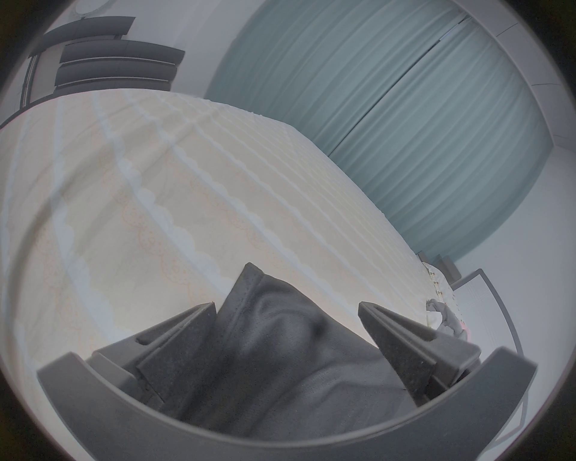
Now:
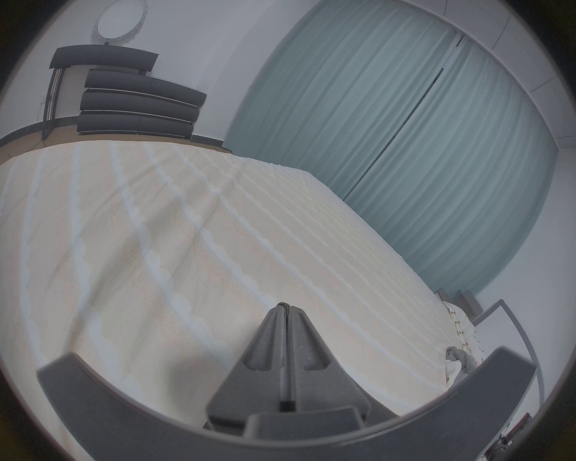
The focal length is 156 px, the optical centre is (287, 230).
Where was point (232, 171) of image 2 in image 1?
[210, 111]
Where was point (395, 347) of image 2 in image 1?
[375, 280]
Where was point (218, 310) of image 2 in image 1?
[183, 204]
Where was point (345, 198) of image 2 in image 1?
[330, 154]
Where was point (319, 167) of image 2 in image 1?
[304, 122]
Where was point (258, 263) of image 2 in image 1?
[230, 175]
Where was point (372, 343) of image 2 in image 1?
[351, 268]
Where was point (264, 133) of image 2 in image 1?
[246, 88]
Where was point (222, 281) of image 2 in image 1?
[190, 182]
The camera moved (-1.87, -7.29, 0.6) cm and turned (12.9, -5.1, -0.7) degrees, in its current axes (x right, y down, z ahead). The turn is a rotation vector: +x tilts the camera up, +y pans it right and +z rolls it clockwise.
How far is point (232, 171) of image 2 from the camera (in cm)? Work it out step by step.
Match in image 1: (210, 111)
Lens distortion: too large to triangulate
Estimated depth ≈ 38.1 cm
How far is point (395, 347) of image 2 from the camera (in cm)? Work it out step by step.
Match in image 1: (375, 280)
Lens distortion: too large to triangulate
Estimated depth ≈ 21.8 cm
